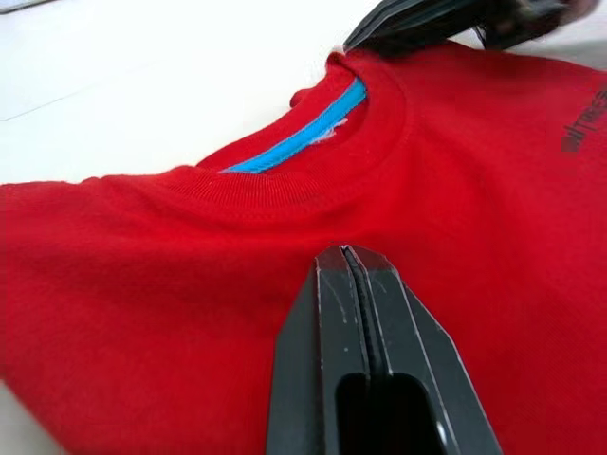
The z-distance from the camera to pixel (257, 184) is 12.8 cm.
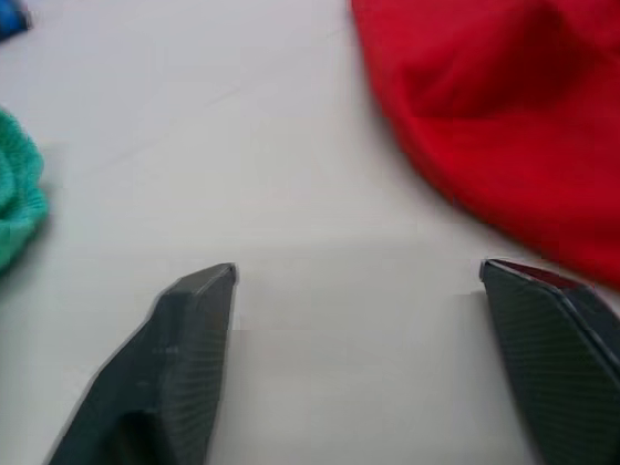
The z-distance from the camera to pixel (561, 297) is 6.9 cm.
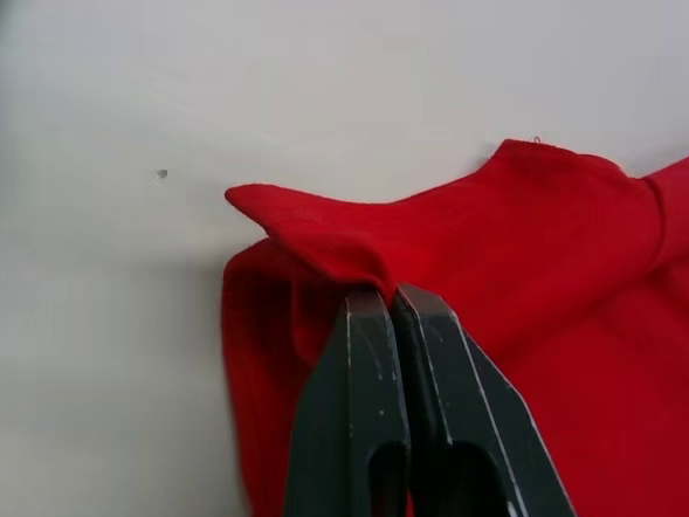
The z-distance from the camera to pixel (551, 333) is 13.4 cm.
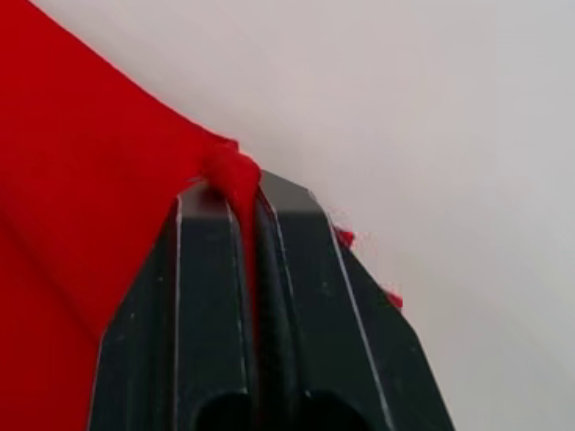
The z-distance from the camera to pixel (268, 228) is 7.6 cm.
